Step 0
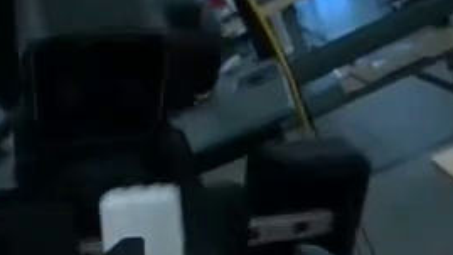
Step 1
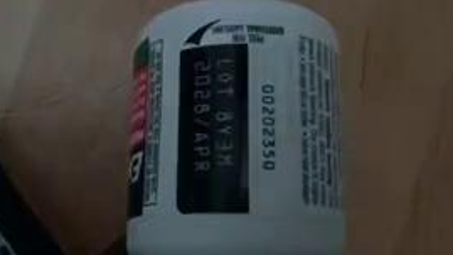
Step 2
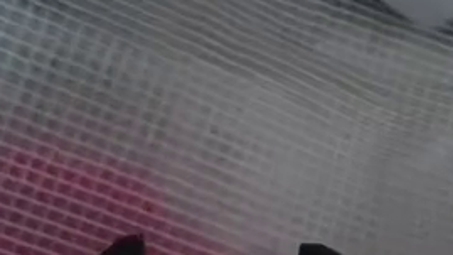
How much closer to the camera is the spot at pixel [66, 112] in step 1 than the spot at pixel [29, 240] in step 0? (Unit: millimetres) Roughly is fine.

46 millimeters

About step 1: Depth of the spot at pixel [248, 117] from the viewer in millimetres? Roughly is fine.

83 millimeters

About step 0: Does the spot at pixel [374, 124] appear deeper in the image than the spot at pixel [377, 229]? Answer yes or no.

yes

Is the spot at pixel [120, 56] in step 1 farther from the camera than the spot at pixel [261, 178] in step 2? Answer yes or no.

no

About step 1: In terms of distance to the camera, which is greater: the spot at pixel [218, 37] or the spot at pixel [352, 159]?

the spot at pixel [352, 159]

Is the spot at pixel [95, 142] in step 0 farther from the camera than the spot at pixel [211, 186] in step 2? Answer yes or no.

yes

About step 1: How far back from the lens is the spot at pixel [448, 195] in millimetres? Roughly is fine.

126 millimeters

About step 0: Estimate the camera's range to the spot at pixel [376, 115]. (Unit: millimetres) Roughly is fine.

3265 millimeters

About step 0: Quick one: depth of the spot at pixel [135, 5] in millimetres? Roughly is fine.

172 millimeters

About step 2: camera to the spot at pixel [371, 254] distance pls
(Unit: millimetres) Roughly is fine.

137 millimeters

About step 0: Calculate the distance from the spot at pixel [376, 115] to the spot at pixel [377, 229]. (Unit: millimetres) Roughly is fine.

1173 millimeters

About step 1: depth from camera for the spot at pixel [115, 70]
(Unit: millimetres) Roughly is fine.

111 millimeters

